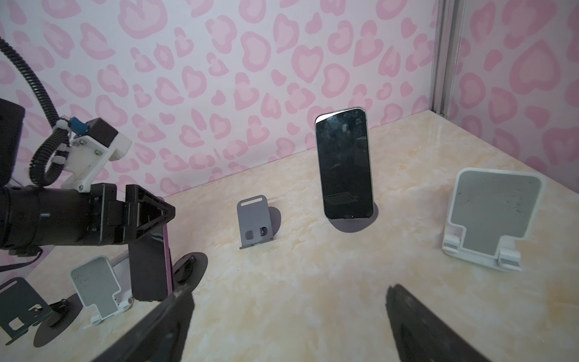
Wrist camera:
Input: depth of the spot at pixel (x=291, y=84)
Measure in centimetres. Use a full sentence.
Output: From the lens, the spot at pixel (x=291, y=84) is about 49.4 cm away.
Input: depth of the spot at pixel (x=486, y=139)
Measure in centimetres. Use a full sentence.
Output: From the lens, the spot at pixel (x=486, y=139) is about 43.6 cm away.
Input: depth of the spot at pixel (x=56, y=214)
Measure in centimetres. Use a full sentence.
Output: From the lens, the spot at pixel (x=56, y=214) is about 20.8 cm away.
Input: depth of the spot at pixel (x=221, y=115)
Measure in centimetres. Use a full sentence.
Output: From the lens, the spot at pixel (x=221, y=115) is about 52.6 cm away.
Input: depth of the spot at pixel (x=270, y=161)
Measure in centimetres. Use a full sentence.
Output: From the lens, the spot at pixel (x=270, y=161) is about 60.5 cm away.
Input: depth of the spot at pixel (x=388, y=98)
Measure in centimetres. Use a full sentence.
Output: From the lens, the spot at pixel (x=388, y=98) is about 52.3 cm away.
Input: camera to the spot at pixel (x=59, y=189) distance pls
Measure in centimetres. Use a full sentence.
Output: The camera sees the spot at pixel (x=59, y=189) at a depth of 21.9 cm.
